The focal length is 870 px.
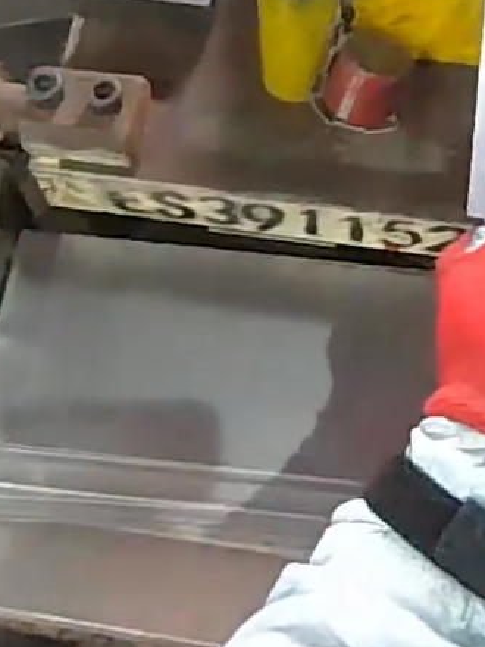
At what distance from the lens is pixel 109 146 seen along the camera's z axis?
0.440 meters

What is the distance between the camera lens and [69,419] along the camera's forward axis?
18.94 inches

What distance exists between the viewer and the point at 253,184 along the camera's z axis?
0.471 m

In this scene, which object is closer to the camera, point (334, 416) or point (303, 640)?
point (303, 640)

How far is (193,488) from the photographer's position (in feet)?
1.624

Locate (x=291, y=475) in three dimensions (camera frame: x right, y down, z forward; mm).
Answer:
(27, 78, 477)

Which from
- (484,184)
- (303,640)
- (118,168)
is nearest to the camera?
(303,640)

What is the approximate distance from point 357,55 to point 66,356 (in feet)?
0.730

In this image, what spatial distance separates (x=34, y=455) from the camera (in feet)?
1.574

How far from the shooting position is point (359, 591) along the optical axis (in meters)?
0.299

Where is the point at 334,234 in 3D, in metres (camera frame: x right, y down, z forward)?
(0.052, -0.051, 0.486)

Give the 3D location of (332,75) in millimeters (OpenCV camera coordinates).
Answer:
(47, -129, 439)

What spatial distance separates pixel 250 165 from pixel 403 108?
9.1cm

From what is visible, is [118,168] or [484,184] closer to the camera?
[484,184]

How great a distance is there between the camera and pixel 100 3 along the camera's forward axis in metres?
0.480

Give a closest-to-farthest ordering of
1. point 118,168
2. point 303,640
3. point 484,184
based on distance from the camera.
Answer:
point 303,640 → point 484,184 → point 118,168

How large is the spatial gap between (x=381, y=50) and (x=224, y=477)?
0.784 ft

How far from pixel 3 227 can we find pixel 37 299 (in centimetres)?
4.4

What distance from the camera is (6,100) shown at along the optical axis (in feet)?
1.468

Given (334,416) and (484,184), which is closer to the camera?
(484,184)

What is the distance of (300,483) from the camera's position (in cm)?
47.9

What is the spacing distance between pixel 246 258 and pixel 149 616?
0.869ft

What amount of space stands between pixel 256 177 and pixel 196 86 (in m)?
0.064
